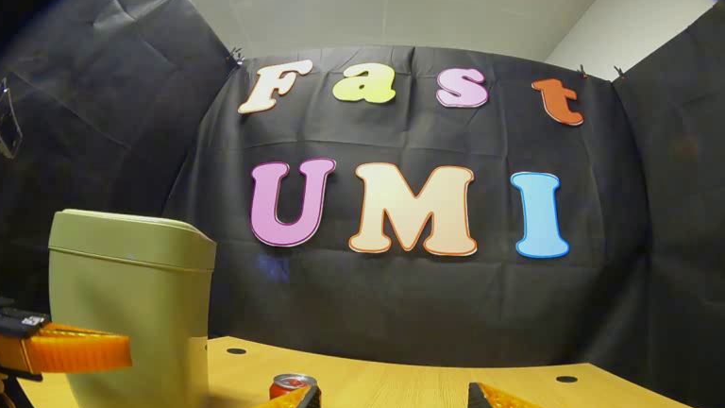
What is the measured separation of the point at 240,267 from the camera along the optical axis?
0.91 meters

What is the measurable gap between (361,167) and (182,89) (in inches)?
36.49

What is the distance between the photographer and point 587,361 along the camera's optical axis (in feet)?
1.90

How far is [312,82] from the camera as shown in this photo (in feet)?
3.88

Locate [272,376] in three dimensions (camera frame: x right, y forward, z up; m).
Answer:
(-0.212, 0.530, -0.409)

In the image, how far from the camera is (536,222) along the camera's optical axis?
29.94 inches

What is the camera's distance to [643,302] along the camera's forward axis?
0.58 metres

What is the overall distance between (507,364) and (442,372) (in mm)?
199

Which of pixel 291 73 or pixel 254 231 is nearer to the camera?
pixel 254 231

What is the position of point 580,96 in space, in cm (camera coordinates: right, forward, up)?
(92.4, 100.1, 60.8)

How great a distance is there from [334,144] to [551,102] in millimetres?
889

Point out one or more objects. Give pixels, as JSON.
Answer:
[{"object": "can", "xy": [295, 384]}, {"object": "bin", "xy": [136, 331]}]

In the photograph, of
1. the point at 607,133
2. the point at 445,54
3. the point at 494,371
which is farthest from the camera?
the point at 445,54

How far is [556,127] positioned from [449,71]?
0.51 m

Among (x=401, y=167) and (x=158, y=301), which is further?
(x=401, y=167)

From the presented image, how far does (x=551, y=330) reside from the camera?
64.0cm

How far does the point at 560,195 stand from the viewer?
0.79m

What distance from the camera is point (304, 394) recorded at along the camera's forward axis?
11.7 cm
